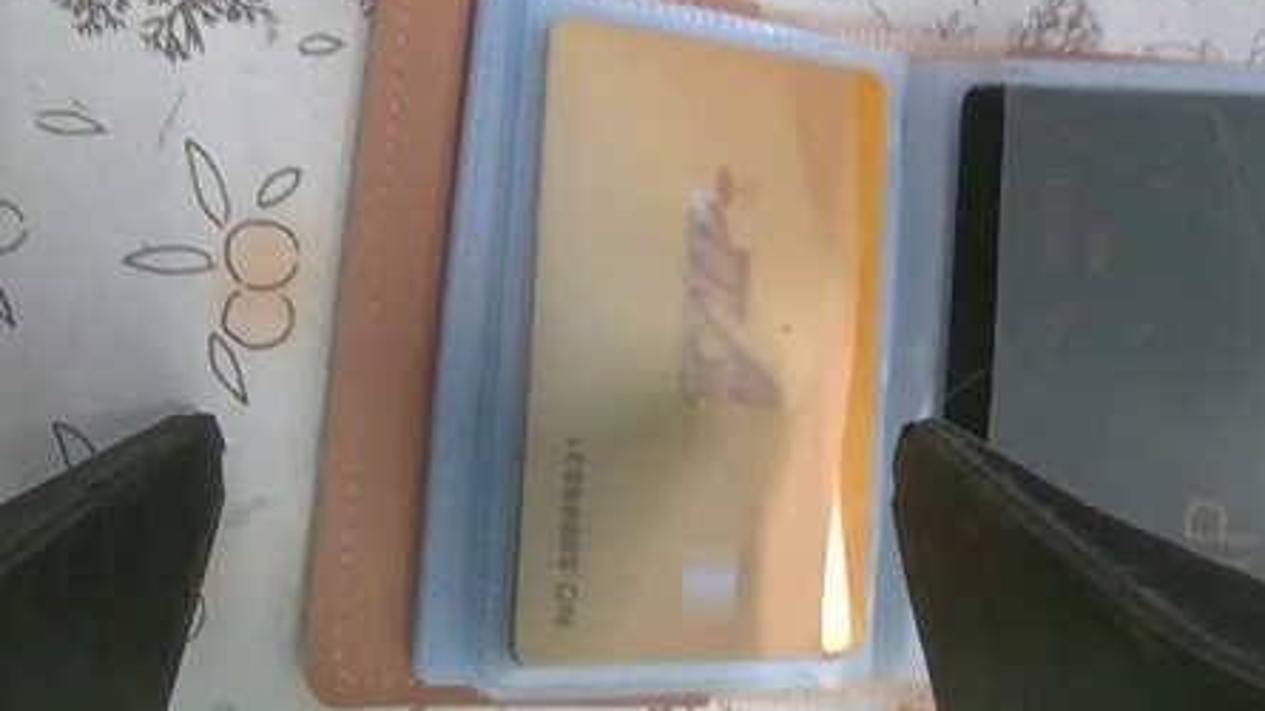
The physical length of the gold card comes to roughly 0.09 meters.
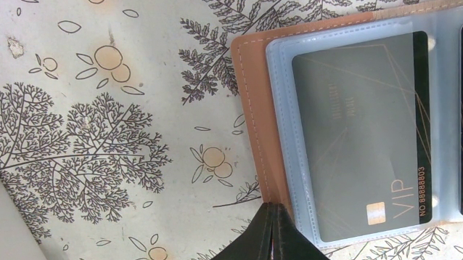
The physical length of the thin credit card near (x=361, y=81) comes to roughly 0.08 meters.
